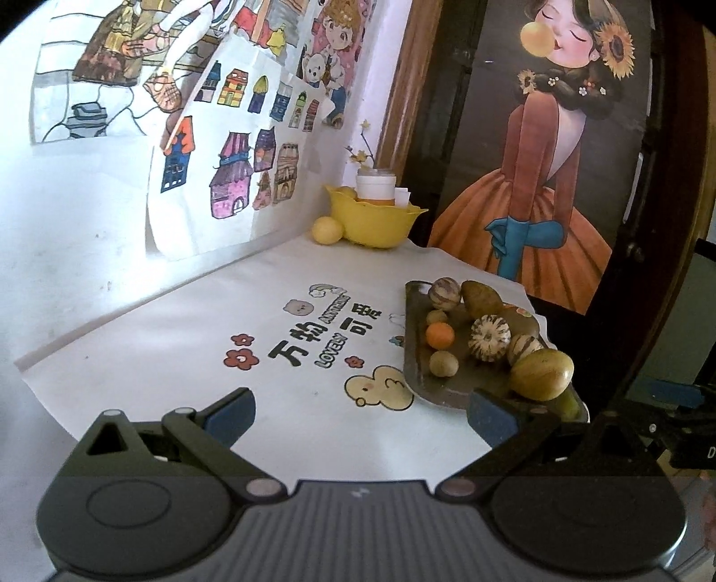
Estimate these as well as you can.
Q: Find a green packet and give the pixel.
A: not in the image
Q: Find the depth of the melon at (542,374).
A: 28.7 centimetres
